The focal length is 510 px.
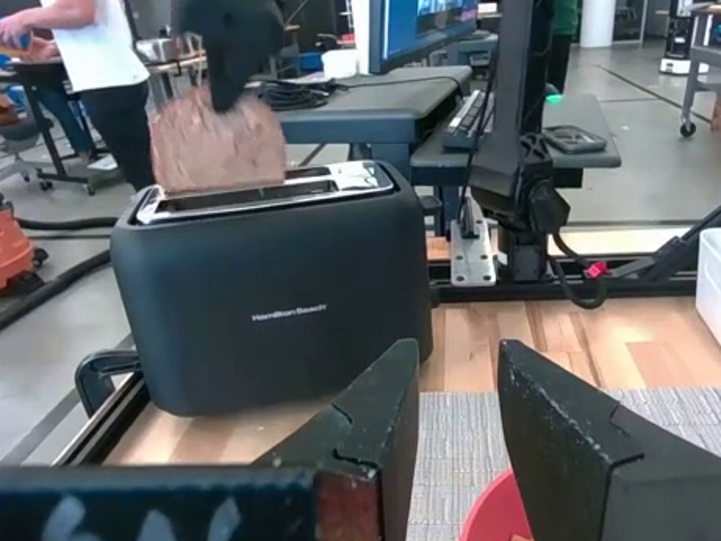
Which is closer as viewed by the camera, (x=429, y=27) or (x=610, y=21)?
(x=429, y=27)

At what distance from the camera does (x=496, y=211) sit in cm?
52.5

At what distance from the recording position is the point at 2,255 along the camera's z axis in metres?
2.504

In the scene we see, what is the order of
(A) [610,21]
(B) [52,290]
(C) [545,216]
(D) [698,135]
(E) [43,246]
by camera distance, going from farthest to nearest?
(A) [610,21], (D) [698,135], (E) [43,246], (B) [52,290], (C) [545,216]

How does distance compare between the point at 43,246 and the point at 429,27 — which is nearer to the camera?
the point at 429,27

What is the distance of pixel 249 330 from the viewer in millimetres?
399

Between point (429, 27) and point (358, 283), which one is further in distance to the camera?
point (429, 27)

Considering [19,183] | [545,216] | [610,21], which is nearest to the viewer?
[545,216]

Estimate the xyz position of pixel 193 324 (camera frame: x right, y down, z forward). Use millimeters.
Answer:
(-122, 40, 388)

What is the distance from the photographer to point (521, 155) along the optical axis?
1.603ft

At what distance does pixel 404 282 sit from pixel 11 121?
14.944 ft

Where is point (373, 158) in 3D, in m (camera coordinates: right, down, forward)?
(0.025, -0.203, 0.923)

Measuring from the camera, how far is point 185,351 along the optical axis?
0.397m

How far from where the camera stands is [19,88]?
3908 millimetres

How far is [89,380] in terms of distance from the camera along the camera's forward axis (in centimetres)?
49.0

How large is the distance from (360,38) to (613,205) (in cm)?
238.4

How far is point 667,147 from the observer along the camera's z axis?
11.356 ft

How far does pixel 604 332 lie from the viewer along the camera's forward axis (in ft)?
1.595

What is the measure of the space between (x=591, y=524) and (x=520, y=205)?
475 mm

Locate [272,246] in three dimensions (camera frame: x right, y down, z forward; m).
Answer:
(-0.062, -0.018, 0.376)

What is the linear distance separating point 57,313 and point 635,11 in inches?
219.82

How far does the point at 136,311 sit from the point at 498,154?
0.355 metres

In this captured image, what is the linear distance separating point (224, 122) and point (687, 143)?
4.114m
